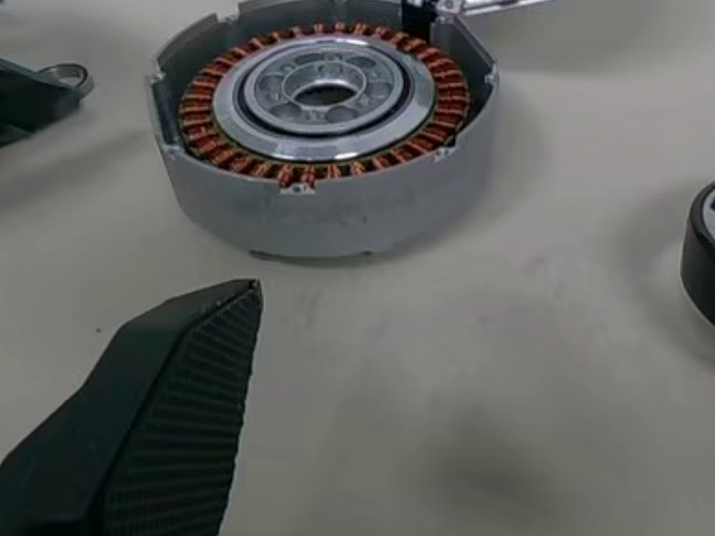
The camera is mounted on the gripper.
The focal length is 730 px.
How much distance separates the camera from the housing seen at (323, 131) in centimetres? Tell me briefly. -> Roughly 18.1 centimeters.
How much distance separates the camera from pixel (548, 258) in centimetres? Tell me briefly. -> Roughly 17.7 centimeters.
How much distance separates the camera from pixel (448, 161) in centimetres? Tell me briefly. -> Roughly 17.0 centimeters.
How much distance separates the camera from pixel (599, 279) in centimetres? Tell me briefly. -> Roughly 17.0 centimeters.
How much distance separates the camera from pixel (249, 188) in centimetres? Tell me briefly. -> Roughly 16.5 centimeters.
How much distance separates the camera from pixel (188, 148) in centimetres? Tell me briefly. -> Roughly 18.8 centimeters.
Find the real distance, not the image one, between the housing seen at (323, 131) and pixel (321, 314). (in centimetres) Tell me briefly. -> ~4.6 centimeters
